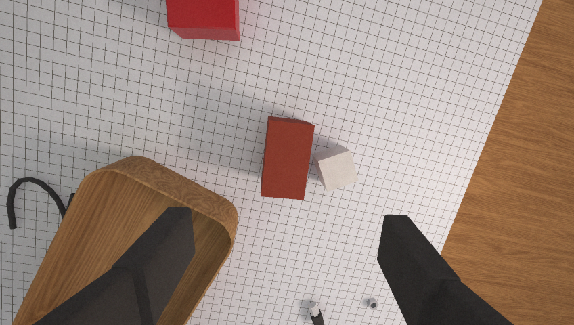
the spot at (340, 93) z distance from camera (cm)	28
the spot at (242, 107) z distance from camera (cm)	28
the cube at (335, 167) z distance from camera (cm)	27
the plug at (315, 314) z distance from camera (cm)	33
